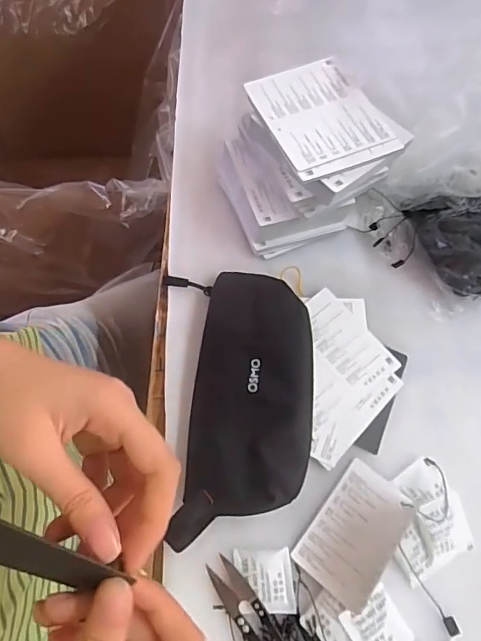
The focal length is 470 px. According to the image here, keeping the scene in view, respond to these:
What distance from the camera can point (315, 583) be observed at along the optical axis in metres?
0.363

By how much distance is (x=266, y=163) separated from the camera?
0.403m

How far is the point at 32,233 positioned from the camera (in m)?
0.679

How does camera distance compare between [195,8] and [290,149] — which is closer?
[290,149]

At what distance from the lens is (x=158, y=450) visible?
21.4 cm

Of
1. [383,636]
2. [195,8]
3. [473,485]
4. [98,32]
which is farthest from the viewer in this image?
[98,32]

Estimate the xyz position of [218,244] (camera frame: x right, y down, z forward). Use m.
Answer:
(-0.023, -0.075, 0.440)

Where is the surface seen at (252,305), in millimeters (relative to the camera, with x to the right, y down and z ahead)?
(8, -14, 390)

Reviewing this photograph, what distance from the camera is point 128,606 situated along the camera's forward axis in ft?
0.677

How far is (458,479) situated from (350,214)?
0.237m

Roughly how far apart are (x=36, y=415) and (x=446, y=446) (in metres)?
0.329

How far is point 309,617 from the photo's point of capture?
1.163 feet

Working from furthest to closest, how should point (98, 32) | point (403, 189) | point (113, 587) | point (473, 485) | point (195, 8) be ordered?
point (98, 32)
point (195, 8)
point (403, 189)
point (473, 485)
point (113, 587)

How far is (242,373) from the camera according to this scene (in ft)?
1.194

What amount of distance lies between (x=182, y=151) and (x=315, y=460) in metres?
0.329

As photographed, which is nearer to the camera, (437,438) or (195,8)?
(437,438)

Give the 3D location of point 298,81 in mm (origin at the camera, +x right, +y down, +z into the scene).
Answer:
(47, -204, 388)

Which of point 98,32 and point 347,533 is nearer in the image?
point 347,533

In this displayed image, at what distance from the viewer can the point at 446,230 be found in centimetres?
41.2

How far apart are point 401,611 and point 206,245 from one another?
31.8 cm

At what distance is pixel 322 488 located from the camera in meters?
0.383

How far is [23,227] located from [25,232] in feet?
0.037

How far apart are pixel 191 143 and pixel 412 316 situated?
27.9 cm
